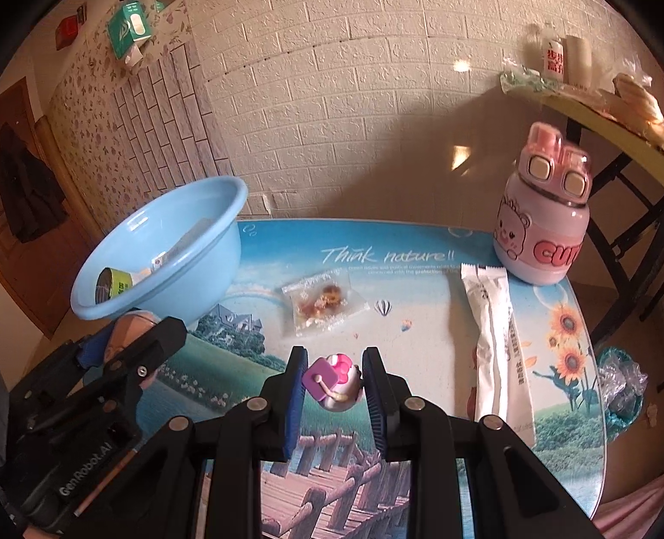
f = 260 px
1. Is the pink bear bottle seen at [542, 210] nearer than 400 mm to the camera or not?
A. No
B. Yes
B.
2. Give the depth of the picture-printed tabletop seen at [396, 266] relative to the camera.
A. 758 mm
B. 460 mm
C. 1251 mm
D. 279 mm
D.
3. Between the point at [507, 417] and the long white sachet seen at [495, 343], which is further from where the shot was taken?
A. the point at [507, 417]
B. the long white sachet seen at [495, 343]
B.
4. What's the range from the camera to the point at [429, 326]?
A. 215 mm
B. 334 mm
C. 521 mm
A.
